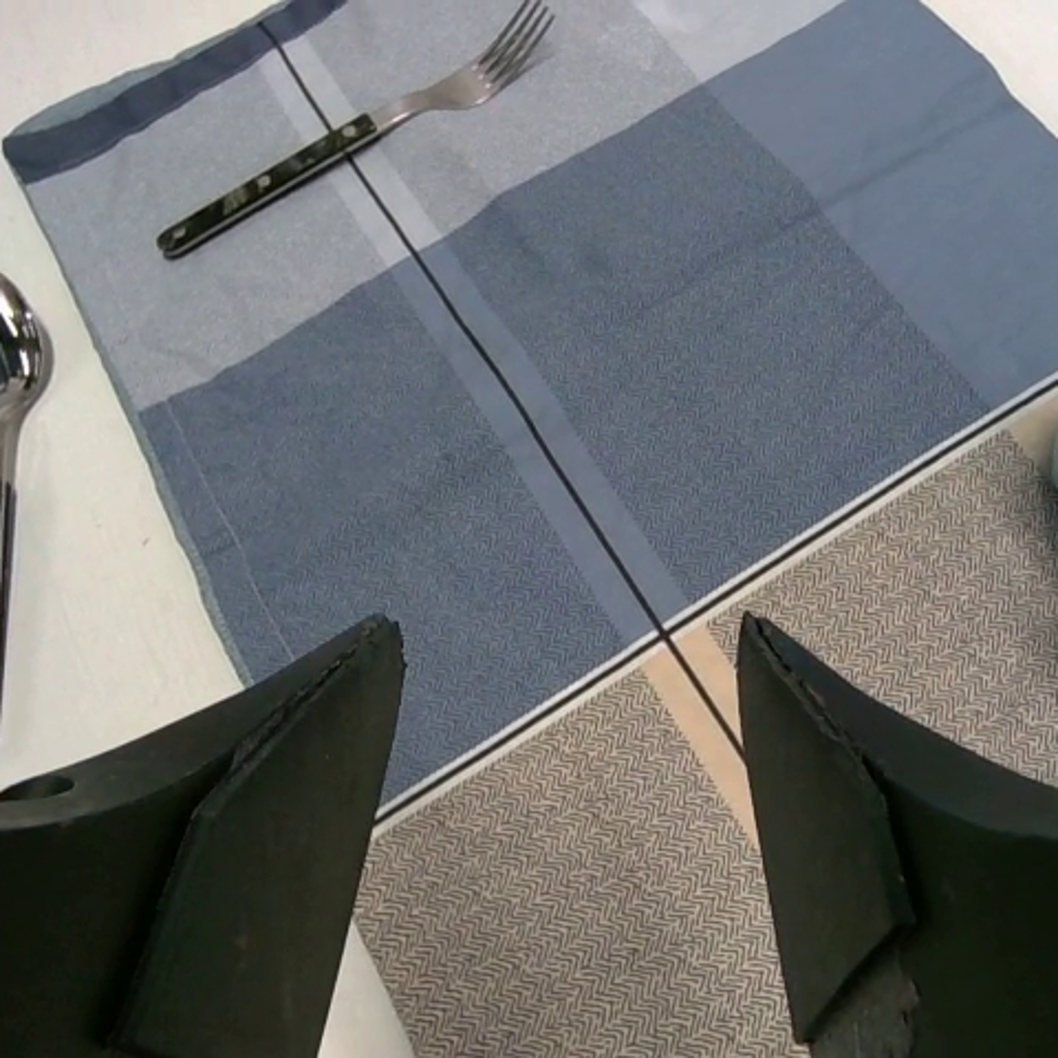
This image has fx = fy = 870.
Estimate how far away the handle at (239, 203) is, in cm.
40.9
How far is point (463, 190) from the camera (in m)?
0.40
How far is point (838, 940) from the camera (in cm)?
8.7
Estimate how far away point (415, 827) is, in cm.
31.0
